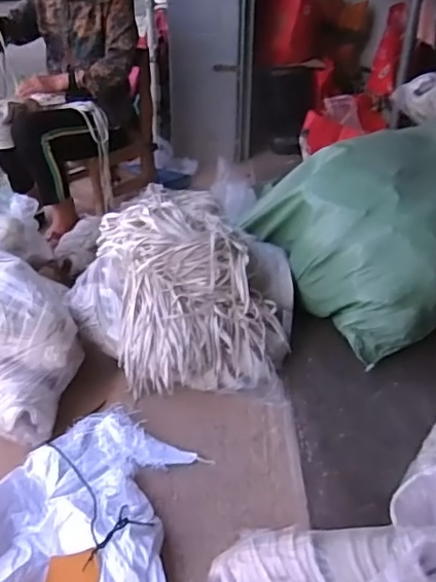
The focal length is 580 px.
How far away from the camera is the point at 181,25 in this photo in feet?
8.01

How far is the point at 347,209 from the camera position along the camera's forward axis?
4.620ft

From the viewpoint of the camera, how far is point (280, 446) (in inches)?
47.97

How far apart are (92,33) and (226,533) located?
1.65 meters

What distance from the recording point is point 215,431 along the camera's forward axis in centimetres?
126.1

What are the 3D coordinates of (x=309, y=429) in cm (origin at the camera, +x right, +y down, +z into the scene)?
(19.6, 30.0, 125.2)

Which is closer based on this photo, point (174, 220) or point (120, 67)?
point (174, 220)

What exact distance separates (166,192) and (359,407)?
110.7cm

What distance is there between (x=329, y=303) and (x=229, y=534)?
0.66 meters

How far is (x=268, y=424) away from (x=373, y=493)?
0.857 feet

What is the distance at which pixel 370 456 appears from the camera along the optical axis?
3.935 feet

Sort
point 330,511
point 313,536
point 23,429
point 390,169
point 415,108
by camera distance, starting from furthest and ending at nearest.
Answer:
point 415,108
point 390,169
point 23,429
point 330,511
point 313,536

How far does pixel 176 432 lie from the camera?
125.5cm

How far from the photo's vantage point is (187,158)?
8.760ft

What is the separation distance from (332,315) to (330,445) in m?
0.39

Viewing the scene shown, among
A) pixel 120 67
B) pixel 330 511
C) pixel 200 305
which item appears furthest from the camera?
pixel 120 67

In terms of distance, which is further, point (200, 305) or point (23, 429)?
point (200, 305)

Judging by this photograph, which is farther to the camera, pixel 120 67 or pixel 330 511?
pixel 120 67

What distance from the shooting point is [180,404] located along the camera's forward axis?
1348 millimetres

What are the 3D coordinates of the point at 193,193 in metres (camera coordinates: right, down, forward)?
(-0.091, -0.359, 2.132)

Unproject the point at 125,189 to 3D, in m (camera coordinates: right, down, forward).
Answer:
(-0.379, -0.414, 2.350)

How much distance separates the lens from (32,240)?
5.455ft

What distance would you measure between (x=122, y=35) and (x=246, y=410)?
4.315 feet
